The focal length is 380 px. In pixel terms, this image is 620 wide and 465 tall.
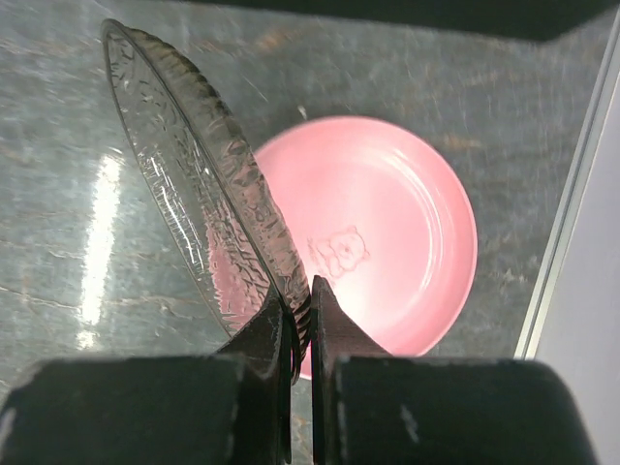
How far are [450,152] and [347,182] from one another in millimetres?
91

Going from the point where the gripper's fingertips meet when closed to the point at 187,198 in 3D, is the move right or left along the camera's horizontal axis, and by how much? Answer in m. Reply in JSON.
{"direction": "left", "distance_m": 0.059}

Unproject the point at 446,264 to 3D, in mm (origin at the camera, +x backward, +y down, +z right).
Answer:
(-298, 25, 109)

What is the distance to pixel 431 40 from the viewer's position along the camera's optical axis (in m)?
0.293

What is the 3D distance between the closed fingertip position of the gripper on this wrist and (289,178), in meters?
0.148

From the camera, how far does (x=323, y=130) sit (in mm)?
272

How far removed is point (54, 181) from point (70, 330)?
115 mm

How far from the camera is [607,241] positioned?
0.327 m

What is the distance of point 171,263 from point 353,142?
167mm

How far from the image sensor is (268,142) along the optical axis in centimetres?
26.6

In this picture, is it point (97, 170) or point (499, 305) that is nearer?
point (97, 170)

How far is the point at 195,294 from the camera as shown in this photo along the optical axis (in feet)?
0.982

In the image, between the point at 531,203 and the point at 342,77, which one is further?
the point at 531,203

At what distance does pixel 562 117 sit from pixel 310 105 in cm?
21.2

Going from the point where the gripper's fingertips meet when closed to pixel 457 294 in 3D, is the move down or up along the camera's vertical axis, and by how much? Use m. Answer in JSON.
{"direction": "down", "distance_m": 0.026}

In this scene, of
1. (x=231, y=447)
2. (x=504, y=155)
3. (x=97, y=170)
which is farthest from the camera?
(x=504, y=155)

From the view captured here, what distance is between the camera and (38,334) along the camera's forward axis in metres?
0.291

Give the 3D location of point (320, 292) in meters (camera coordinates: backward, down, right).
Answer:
(-0.123, 0.019, 0.004)

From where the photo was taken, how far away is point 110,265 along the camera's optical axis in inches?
11.41

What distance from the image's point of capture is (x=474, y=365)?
1.31 inches

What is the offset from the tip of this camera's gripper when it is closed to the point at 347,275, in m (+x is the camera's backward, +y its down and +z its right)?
(-0.154, 0.013, 0.033)

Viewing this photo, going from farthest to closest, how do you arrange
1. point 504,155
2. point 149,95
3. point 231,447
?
point 504,155 → point 149,95 → point 231,447

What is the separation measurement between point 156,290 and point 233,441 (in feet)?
0.940

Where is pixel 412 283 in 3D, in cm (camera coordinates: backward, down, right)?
(-30.9, 4.1, 8.5)

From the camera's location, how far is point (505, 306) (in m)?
0.329

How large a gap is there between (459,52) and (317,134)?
0.136m

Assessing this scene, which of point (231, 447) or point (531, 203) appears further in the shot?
point (531, 203)
